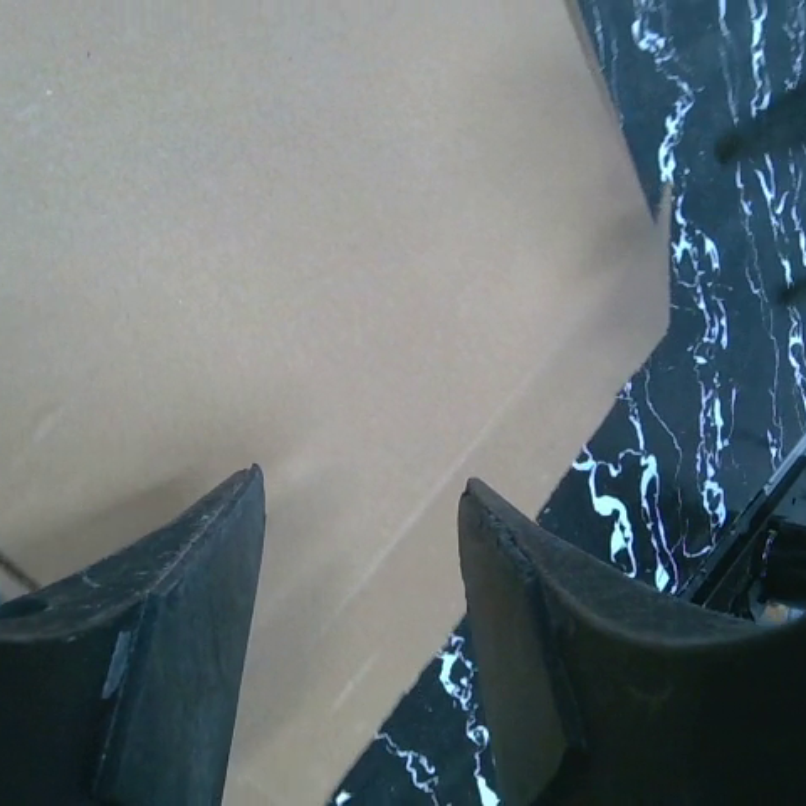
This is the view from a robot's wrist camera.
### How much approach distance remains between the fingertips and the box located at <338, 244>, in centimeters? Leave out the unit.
7.2

